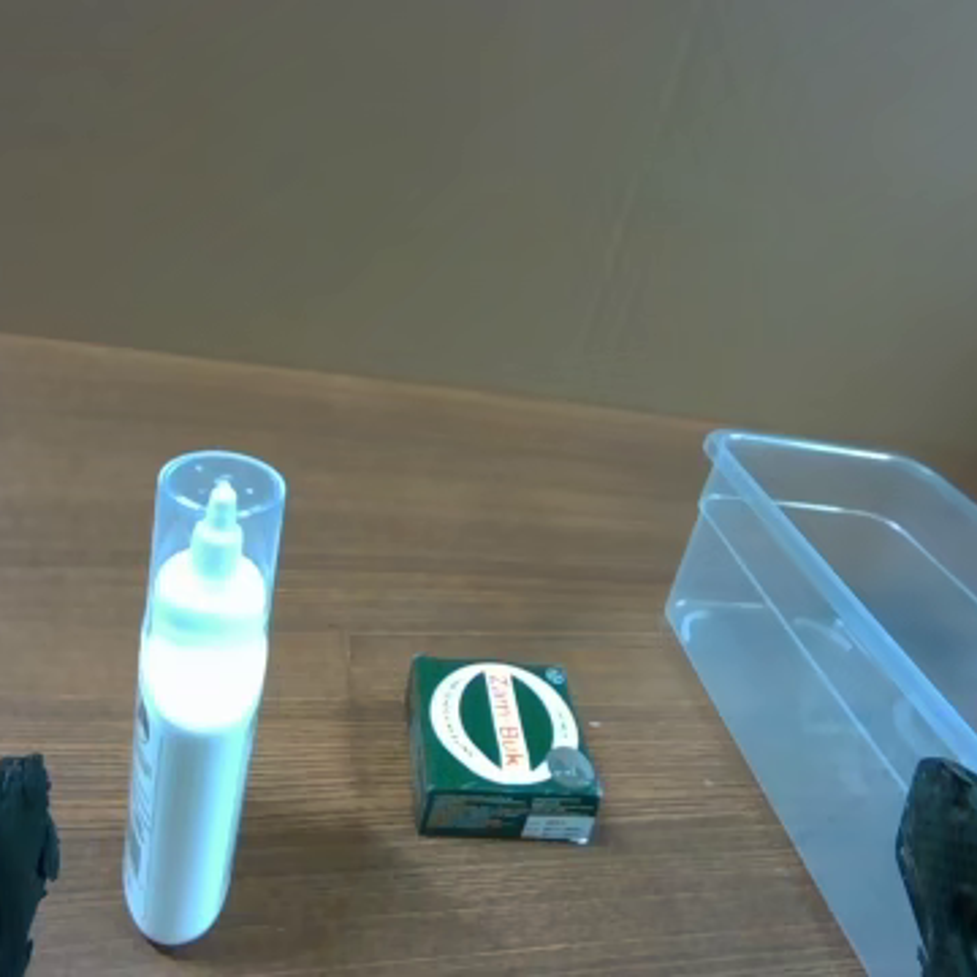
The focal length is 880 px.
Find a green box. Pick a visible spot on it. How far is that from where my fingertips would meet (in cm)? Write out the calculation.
Where the fingertips would meet: at (473, 802), depth ≈ 9.5 cm
Green box: at (508, 785), depth ≈ 29.9 cm
Forward = object depth - fingertip depth = 29.9 - 9.5 = 20.4 cm
Right of the fingertips ≈ 1.0 cm
Down from the fingertips ≈ 6.7 cm
Total distance = √(forward² + right² + down²) = √(20.4² + 1.0² + 6.7²) = 21.5 cm
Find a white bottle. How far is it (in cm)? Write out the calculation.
Position in the image: (223, 489)
Edges: (138, 691), (257, 705)
Span in pixels = √((257 - 138)² + (705 - 691)²) = 120 px
True span ≈ 2.8 cm
Depth = focal length × true span / span in pixels = 880 × 2.8 / 120 = 20.5 cm
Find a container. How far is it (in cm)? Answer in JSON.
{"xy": [820, 704], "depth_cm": 32.4}
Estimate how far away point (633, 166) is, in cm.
57.5
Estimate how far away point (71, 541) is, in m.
0.393
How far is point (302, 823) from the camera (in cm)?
29.4
